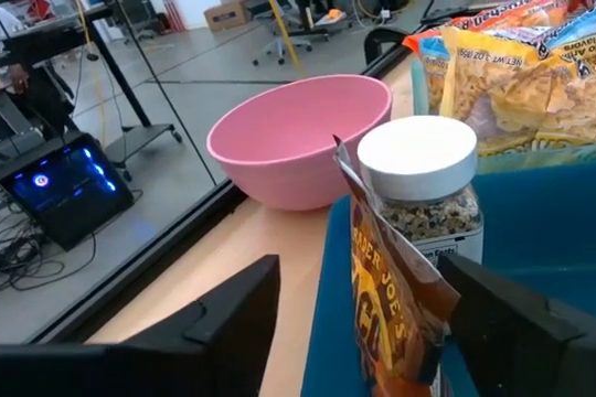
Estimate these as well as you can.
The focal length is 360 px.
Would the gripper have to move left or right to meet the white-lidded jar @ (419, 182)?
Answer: right
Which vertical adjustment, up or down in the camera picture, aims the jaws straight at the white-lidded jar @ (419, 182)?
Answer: up
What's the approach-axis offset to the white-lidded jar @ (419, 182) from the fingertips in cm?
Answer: 1.9 cm
